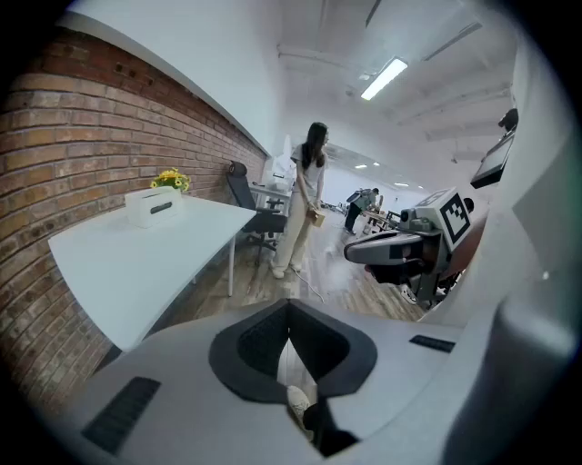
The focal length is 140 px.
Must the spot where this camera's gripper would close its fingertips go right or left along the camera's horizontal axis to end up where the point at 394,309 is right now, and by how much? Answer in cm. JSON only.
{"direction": "right", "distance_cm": 121.5}

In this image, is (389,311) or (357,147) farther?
(357,147)

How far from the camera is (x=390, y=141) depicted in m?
2.801

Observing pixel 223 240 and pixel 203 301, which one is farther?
pixel 203 301

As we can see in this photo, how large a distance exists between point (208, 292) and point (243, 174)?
132.7 cm

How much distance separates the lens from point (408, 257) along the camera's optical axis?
154mm

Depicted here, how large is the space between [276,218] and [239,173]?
2.207 feet

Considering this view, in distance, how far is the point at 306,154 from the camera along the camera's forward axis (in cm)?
108.6

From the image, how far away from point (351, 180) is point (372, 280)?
3883 millimetres

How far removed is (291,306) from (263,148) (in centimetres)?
261.9

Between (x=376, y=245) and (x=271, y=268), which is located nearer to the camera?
(x=376, y=245)

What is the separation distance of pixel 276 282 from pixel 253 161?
79.03 inches

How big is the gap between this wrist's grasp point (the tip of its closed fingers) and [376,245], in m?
0.126

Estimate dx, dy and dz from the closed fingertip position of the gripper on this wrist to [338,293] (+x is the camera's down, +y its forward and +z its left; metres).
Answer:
(0.611, 1.280, -0.526)

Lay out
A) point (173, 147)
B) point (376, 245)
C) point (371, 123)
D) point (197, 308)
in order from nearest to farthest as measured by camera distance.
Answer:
point (376, 245)
point (173, 147)
point (197, 308)
point (371, 123)

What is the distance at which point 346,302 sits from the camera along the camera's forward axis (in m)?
1.277

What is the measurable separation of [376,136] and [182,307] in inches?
189.22

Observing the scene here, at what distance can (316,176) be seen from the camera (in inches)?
46.51

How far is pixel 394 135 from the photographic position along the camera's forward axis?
2.691 meters

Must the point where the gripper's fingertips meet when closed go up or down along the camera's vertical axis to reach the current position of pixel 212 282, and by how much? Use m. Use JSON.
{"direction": "down", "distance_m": 0.408}

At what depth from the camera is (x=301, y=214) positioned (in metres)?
1.275

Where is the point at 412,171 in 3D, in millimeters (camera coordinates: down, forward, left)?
(-1928, 3174, -3764)

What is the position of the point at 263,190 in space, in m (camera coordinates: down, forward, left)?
(-0.625, 1.903, 0.385)

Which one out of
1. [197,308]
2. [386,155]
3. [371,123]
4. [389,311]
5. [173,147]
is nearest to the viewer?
[173,147]

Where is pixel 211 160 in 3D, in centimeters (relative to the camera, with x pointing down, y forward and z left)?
(-66.3, 105.2, 70.8)

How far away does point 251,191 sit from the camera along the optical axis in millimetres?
1895

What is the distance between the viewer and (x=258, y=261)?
1.628 meters
